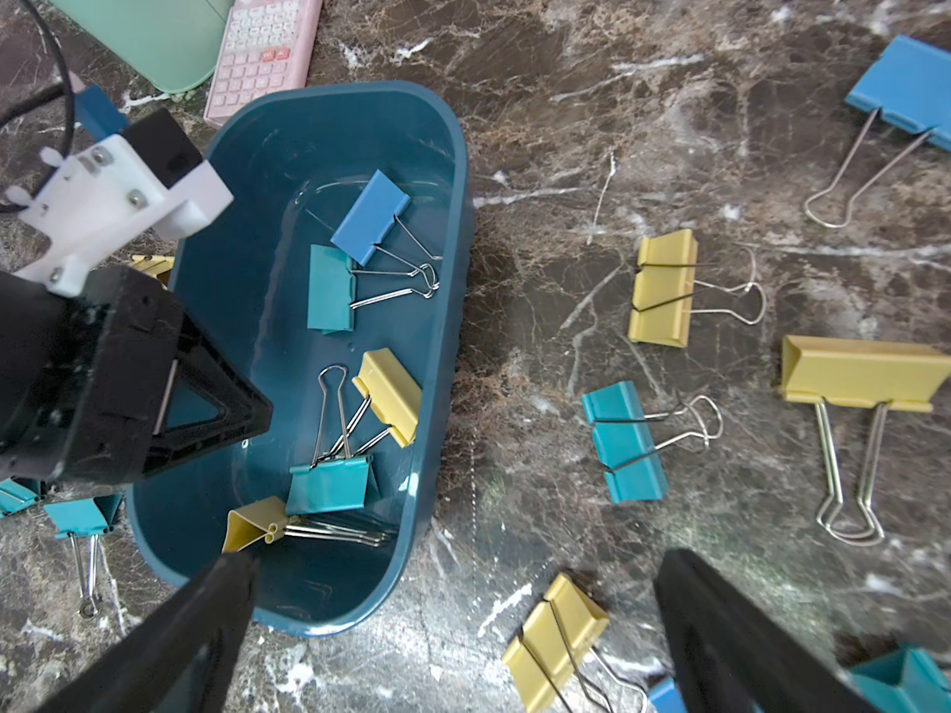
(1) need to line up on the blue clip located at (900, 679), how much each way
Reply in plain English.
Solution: 171 millimetres right and 92 millimetres down.
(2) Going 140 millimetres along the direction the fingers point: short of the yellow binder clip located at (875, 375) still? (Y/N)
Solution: N
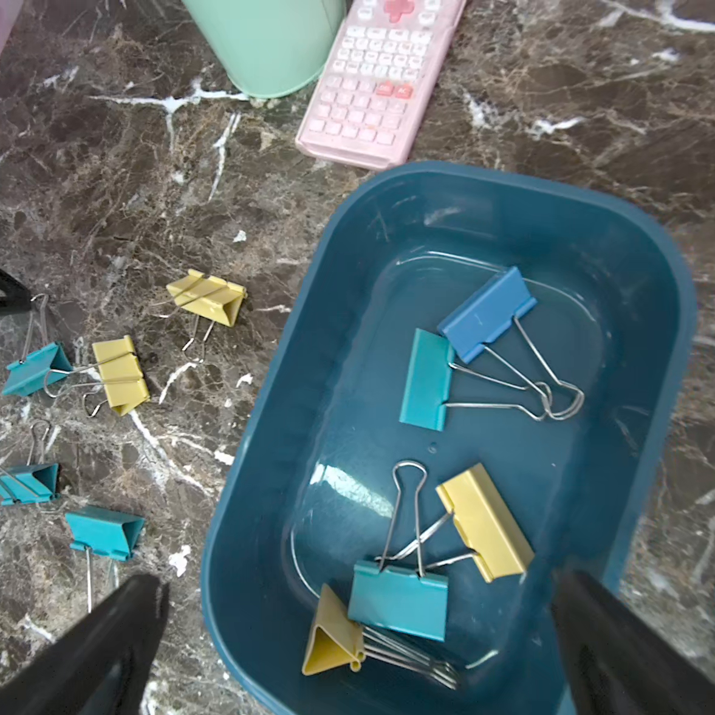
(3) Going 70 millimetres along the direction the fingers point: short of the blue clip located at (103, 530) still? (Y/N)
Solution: Y
